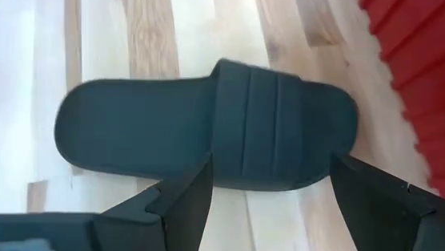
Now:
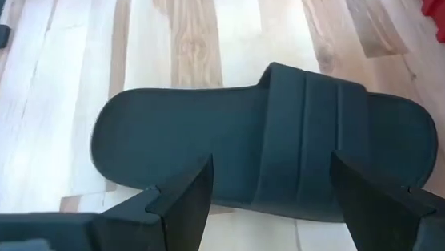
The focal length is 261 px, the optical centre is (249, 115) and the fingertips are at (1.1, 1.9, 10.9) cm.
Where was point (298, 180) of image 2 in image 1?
[242, 159]
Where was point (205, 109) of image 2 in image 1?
[162, 98]
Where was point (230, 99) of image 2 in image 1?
[183, 90]
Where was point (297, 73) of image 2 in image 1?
[243, 68]
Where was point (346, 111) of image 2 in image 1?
[282, 100]
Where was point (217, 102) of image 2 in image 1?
[171, 93]
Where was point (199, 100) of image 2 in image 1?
[155, 91]
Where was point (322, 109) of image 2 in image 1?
[263, 100]
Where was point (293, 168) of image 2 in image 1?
[238, 150]
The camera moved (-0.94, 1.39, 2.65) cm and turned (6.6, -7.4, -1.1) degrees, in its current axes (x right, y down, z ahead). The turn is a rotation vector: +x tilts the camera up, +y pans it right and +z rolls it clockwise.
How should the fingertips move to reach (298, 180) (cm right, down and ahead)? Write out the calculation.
In image 1: (242, 159)
Lens distortion: small
Without the rotation = (242, 159) rotated by (-6.6, 7.4, 1.1) degrees = (275, 191)
Shift in x = 275 - 298 = -23 px
Pixels from centre = 275 - 249 = 26 px
Depth = (focal length * move right - pixels from centre * move ahead) / shift = (261 * (-0.94) - 26 * 2.65) / (-23) = (-245.34 - 68.9) / (-23) = -314.24 / (-23) = 13.7 cm
Right of the camera = (x - centre x) * depth / focal length = (298 - 249) * 13.7 / 261 = 2.6 cm
Down from the camera = (y - centre y) * depth / focal length = (180 - 115) * 13.7 / 261 = 3.4 cm
Offset = (right, down, depth) - fingertips = (2.6, 3.4, 13.7) - (1.1, 1.9, 10.9) = (1.5, 1.5, 2.8) cm
Between the fingers? no
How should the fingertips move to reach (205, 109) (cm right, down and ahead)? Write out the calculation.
In image 1: (162, 98)
Lens distortion: small
Without the rotation = (162, 98) rotated by (-6.6, 7.4, 1.1) degrees = (198, 127)
Shift in y = 127 - 109 = 18 px
Pixels from centre = 127 - 115 = 12 px
Depth = (focal length * move down - pixels from centre * move ahead) / shift = (261 * 1.39 - 12 * 2.65) / 18 = (362.79 - 31.8) / 18 = 330.99 / 18 = 18.4 cm
Right of the camera = (x - centre x) * depth / focal length = (205 - 249) * 18.4 / 261 = -3.1 cm
Down from the camera = (y - centre y) * depth / focal length = (109 - 115) * 18.4 / 261 = -0.4 cm
Offset = (right, down, depth) - fingertips = (-3.1, -0.4, 18.4) - (1.1, 1.9, 10.9) = (-4.2, -2.3, 7.5) cm
Between the fingers? no
